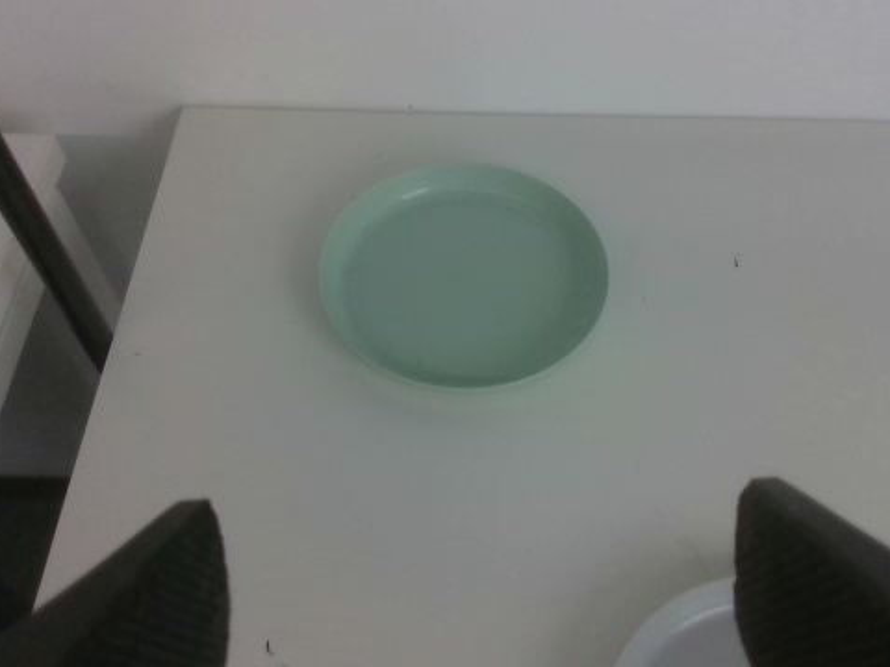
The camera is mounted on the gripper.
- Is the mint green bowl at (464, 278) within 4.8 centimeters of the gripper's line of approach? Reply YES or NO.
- NO.
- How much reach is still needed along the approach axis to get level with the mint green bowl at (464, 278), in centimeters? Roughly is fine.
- Roughly 44 centimeters.
